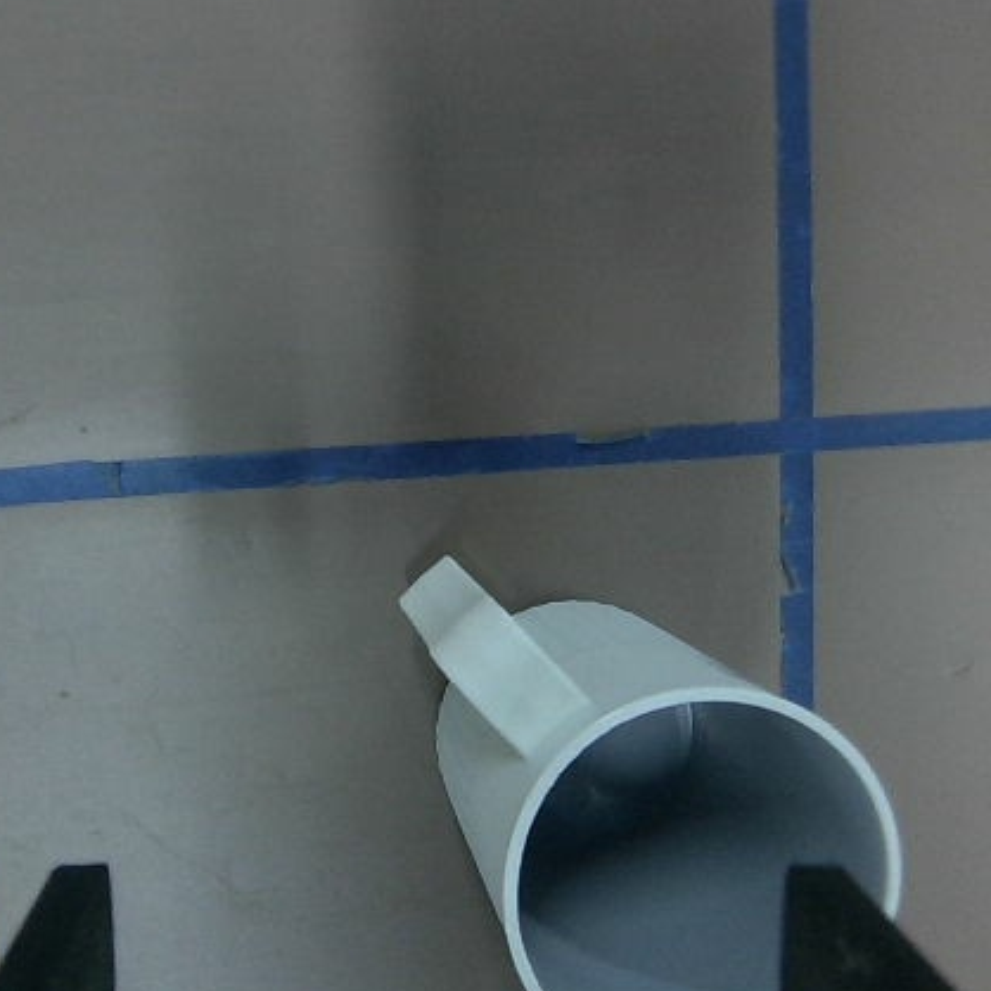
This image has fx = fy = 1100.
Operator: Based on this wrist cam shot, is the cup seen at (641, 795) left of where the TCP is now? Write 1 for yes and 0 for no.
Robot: 0
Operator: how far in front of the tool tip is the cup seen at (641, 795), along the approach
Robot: About 152 mm.
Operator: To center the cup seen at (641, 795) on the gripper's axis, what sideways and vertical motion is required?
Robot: Right 69 mm; down 46 mm.
